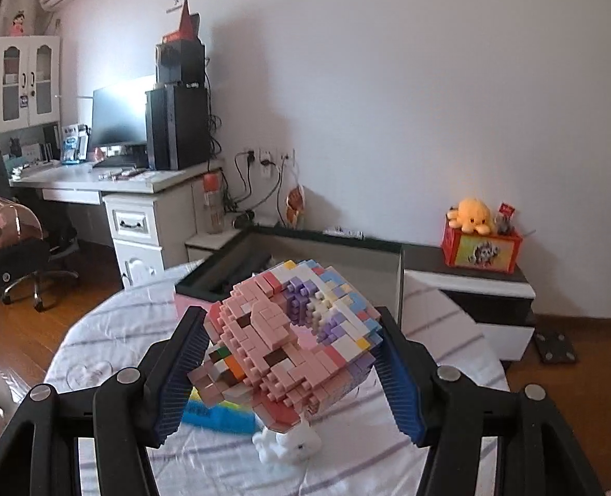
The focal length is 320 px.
the surface at 144,337 camera distance: 35.9cm
closer to camera (the orange plush at 473,217 vs the white figurine at 287,445): the white figurine
depth to the surface at 57,308: 140.5cm
the surface at 371,46 distance from lens: 115.6cm
the surface at 343,208 camera distance: 147.1cm
lens-to-surface at 44,337 distance: 118.3cm
